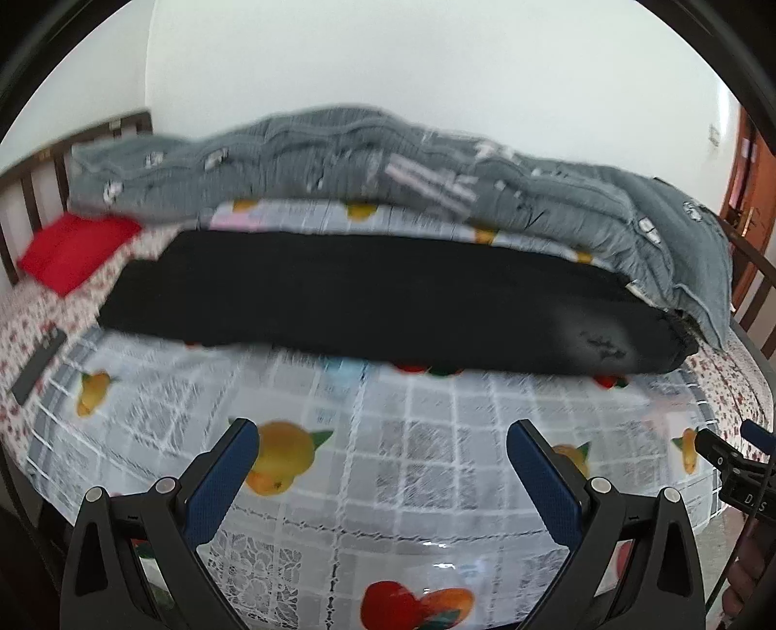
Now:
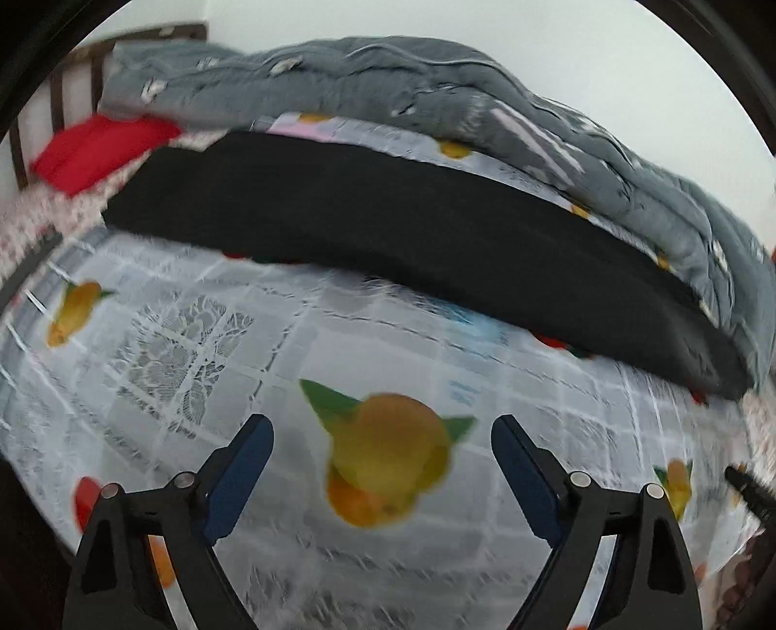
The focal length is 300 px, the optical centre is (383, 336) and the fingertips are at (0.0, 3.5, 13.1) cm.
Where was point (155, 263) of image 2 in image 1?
[142, 355]
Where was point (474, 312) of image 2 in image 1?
[345, 358]
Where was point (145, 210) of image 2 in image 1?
[127, 313]
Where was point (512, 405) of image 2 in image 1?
[361, 420]
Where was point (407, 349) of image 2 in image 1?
[291, 393]
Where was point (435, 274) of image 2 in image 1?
[312, 338]
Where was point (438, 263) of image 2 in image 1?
[315, 330]
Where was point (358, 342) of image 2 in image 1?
[262, 393]
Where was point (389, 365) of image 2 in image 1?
[278, 404]
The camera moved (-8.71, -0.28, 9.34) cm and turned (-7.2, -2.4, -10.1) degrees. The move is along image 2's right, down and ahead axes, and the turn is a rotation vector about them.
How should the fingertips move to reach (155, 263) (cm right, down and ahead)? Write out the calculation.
In image 1: (142, 355)
Lens distortion: too large to triangulate
Estimated depth ≈ 16.7 cm
Right of the camera ≈ -16.6 cm
Down from the camera ≈ -5.3 cm
Offset = (right, down, depth) - fingertips = (-16.6, -5.3, 16.7) - (0.0, 3.5, 13.1) = (-16.6, -8.8, 3.6) cm
Between the fingers? no
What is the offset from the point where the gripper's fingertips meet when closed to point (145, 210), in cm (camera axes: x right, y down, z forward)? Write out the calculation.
In image 1: (127, 313)
Lens distortion: too large to triangulate
Estimated depth ≈ 18.8 cm
Right of the camera ≈ -21.6 cm
Down from the camera ≈ -11.5 cm
Offset = (right, down, depth) - fingertips = (-21.6, -11.5, 18.8) - (0.0, 3.5, 13.1) = (-21.6, -15.0, 5.7) cm
Between the fingers? no
